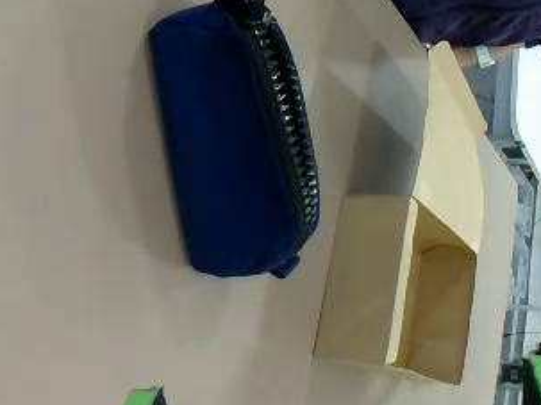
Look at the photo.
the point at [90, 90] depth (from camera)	43 centimeters.
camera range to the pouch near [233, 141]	47 centimeters.
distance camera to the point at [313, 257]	66 centimeters.
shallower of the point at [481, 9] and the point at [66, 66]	The point at [66, 66].
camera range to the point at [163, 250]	49 centimeters.
